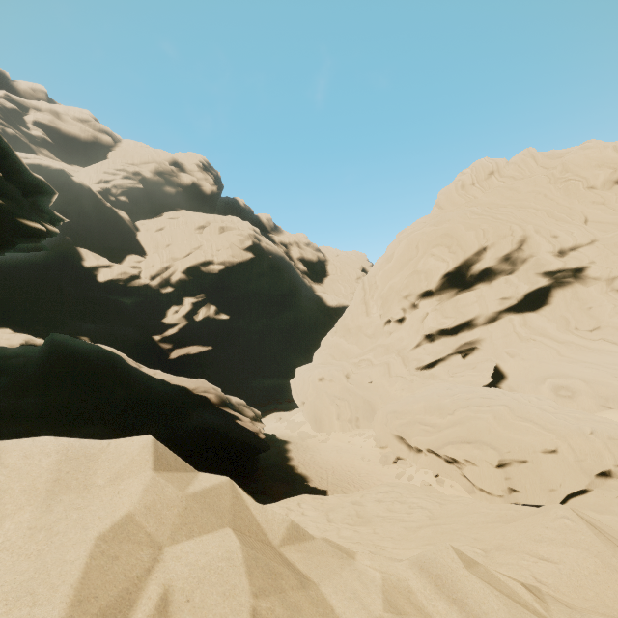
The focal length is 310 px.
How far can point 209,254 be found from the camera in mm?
56750

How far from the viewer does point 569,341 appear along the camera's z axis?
81.1 feet

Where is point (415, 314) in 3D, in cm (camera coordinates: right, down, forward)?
(1035, 52, 2998)

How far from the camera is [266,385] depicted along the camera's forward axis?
6366cm

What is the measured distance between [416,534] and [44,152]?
288ft

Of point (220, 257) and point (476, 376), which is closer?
point (476, 376)

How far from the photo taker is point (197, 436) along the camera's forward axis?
17.0 metres

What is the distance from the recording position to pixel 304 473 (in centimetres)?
2264

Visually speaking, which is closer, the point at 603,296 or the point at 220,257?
the point at 603,296

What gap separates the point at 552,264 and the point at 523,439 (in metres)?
17.6

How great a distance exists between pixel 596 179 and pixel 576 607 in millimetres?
44196

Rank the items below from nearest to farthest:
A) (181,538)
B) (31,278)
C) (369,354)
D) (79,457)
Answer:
(181,538) → (79,457) → (369,354) → (31,278)

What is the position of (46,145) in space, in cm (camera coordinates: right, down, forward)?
(-5467, -3413, 6444)

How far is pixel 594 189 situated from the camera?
32.7 metres

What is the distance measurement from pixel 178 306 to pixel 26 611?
5697cm

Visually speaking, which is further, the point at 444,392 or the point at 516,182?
the point at 516,182

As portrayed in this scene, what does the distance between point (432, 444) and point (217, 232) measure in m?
55.5

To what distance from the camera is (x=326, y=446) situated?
2780cm

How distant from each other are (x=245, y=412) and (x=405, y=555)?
23901 mm

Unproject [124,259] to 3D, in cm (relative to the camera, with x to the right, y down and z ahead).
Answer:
(-3233, -870, 5403)

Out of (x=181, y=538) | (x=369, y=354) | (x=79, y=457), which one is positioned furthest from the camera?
(x=369, y=354)

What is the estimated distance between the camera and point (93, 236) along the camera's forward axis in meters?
55.4

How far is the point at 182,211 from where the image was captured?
6825 centimetres
